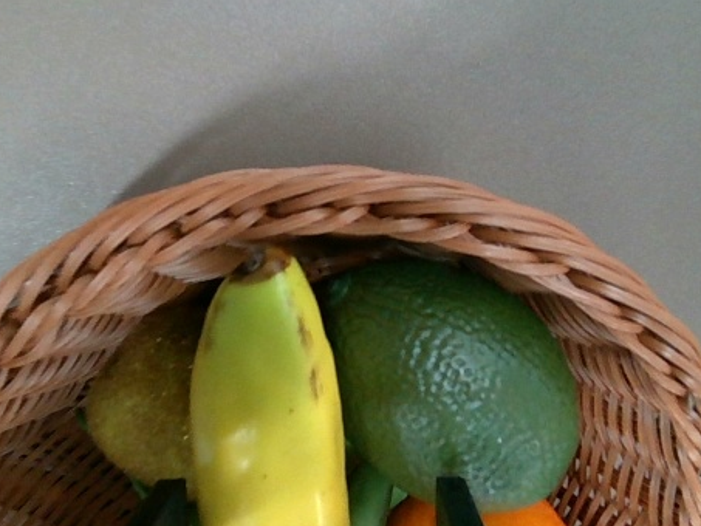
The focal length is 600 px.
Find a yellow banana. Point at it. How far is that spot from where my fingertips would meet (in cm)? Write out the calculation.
Where the fingertips would meet: at (311, 502), depth ≈ 16.4 cm
Yellow banana: at (265, 396), depth ≈ 13.0 cm
Ahead = object depth - fingertip depth = 13.0 - 16.4 = -3.4 cm
Right of the fingertips ≈ -0.8 cm
Down from the fingertips ≈ -3.5 cm
Distance = sqrt(ahead^2 + right^2 + down^2) = sqrt((-3.4)^2 + (-0.8)^2 + (-3.5)^2) = 4.9 cm
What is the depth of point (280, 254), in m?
0.138
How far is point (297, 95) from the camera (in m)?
0.190
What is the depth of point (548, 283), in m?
0.142
